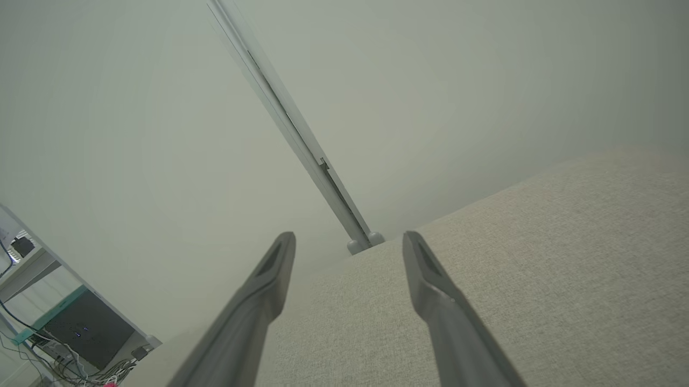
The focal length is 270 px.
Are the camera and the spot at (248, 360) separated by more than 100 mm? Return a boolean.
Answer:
false
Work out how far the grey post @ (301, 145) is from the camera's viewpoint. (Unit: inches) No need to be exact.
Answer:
28 in, roughly.
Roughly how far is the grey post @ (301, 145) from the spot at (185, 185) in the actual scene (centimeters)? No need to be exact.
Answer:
approx 38 cm
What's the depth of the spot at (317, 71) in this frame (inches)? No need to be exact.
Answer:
Roughly 25 in.
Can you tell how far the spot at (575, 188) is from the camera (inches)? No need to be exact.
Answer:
13 in, roughly.
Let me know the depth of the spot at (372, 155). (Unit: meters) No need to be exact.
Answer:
Roughly 0.70 m.
